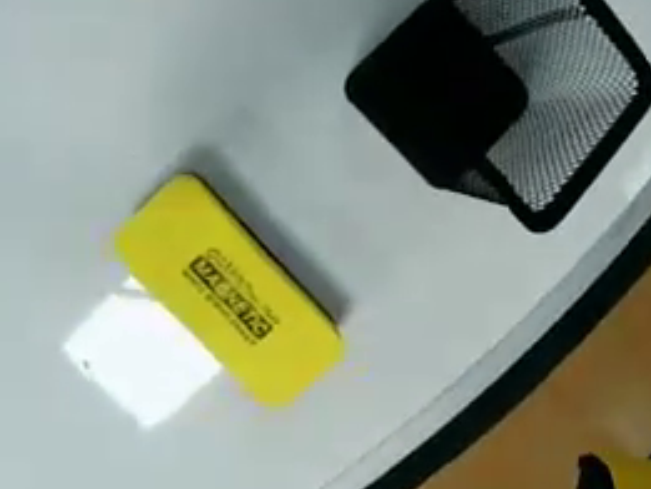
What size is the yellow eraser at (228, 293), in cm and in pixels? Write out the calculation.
Real size ≈ 10.9 cm
Endpoints: (144, 203), (311, 382)
Size in pixels = √((311 - 144)² + (382 - 203)²) = 245 px
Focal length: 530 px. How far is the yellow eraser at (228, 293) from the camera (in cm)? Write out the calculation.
Distance = focal length × real size / size in pixels = 530 × 10.9 / 245 = 23.6 cm
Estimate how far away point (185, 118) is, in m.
0.24
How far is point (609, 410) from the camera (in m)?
1.18
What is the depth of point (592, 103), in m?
0.17
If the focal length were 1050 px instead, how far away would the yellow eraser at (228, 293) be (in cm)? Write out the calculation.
Distance = focal length × real size / size in pixels = 1050 × 10.9 / 245 = 46.7 cm
